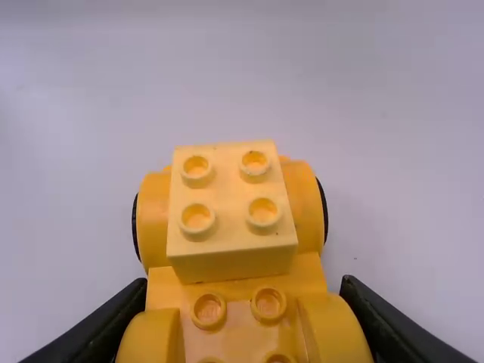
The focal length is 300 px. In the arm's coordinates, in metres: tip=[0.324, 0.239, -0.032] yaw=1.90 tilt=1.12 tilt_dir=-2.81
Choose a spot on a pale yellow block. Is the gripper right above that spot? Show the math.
Pale yellow block: pixel (230, 203)
Going straight down, the gripper lands at: (245, 293)
Gap right in the picture ≈ -0.004 m
Gap up in the picture ≈ 0.011 m
Picture right, in the arm's axes = (cos(yaw), sin(yaw)) = (cos(1.90), sin(1.90)) = (-0.323, 0.946)
Picture up, in the arm's axes = (-sin(yaw), cos(yaw)) = (-0.946, -0.323)
Move = gap right * picture right + gap up * picture up = -0.004 * (-0.323, 0.946) + 0.011 * (-0.946, -0.323) = (-0.009, -0.007) m
Target = tip + move = (0.324, 0.239) + (-0.009, -0.007) = (0.315, 0.232) m
Length of the move = sqrt((-0.009)^2 + (-0.007)^2) = 0.011 m
Lined up (within 0.02 m)? 0.011 < 0.02, so yes
